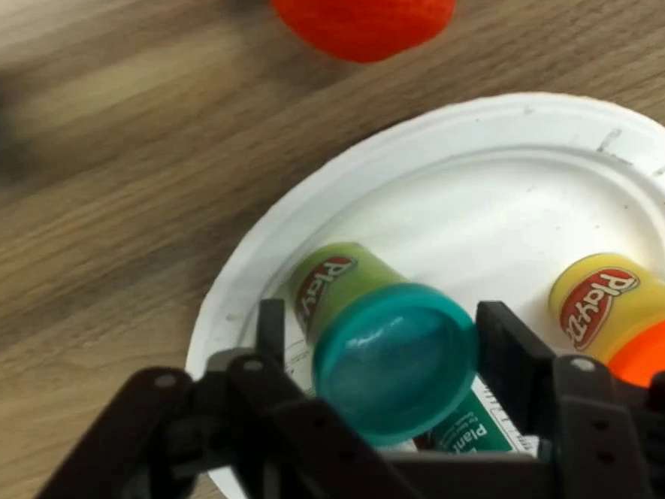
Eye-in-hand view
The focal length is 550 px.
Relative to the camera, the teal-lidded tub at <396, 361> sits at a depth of 16.1 centimeters.
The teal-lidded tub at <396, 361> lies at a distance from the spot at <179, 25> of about 11.6 centimeters.
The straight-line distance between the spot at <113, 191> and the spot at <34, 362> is 7.5 centimeters.
